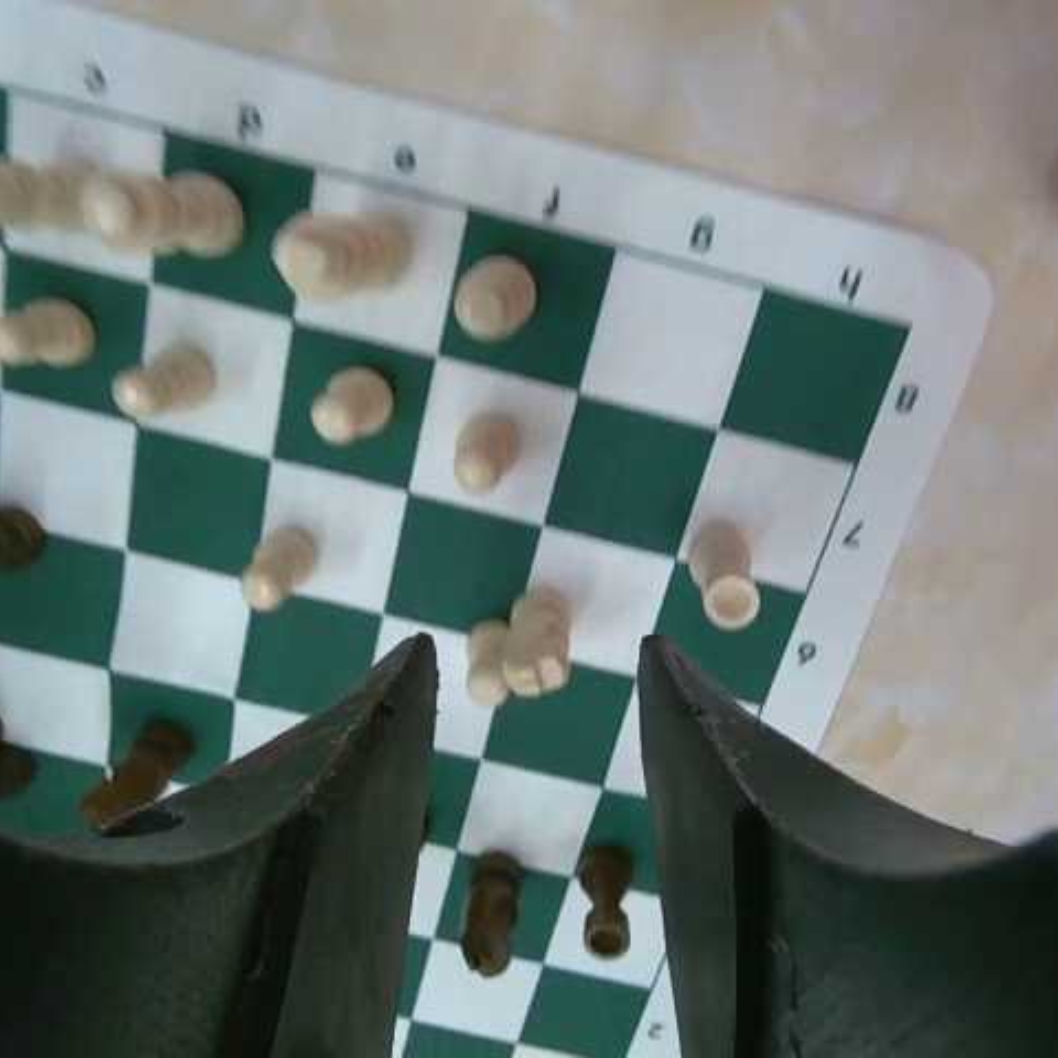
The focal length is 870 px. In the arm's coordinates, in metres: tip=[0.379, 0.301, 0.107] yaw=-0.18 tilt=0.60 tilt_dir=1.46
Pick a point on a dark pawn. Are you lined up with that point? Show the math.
Dark pawn: at (9, 538)
Where the gripper would land if lowered straight down: (557, 522)
Gap right in the image ≈ -0.145 m
Gap up in the image ≈ -0.005 m
Image right, in the arm's axes = (cos(yaw), sin(yaw)) = (cos(-0.18), sin(-0.18)) = (0.984, -0.179)
Image up, in the arm's axes = (-sin(yaw), cos(yaw)) = (0.179, 0.984)
Move = gap right × image right + gap up × image up = -0.145 × (0.984, -0.179) + (-0.005) × (0.179, 0.984) = (-0.144, 0.021) m
New position = tip + move = (0.379, 0.301) + (-0.144, 0.021) = (0.235, 0.322) m
Length of the move = √((-0.144)² + 0.021²) = 0.146 m
Lined up (within 0.02 m)? 0.146 ≥ 0.02, so no
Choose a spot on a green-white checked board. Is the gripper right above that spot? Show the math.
Green-white checked board: at (739, 353)
Where the gripper would land if lowered straight down: (557, 522)
Gap right in the image ≈ 0.046 m
Gap up in the image ≈ 0.046 m
Image right, in the arm's axes = (cos(yaw), sin(yaw)) = (cos(-0.18), sin(-0.18)) = (0.984, -0.179)
Image up, in the arm's axes = (-sin(yaw), cos(yaw)) = (0.179, 0.984)
Move = gap right × image right + gap up × image up = 0.046 × (0.984, -0.179) + 0.046 × (0.179, 0.984) = (0.053, 0.037) m
New position = tip + move = (0.379, 0.301) + (0.053, 0.037) = (0.432, 0.338) m
Length of the move = √(0.053² + 0.037²) = 0.065 m
Lined up (within 0.02 m)? 0.065 ≥ 0.02, so no
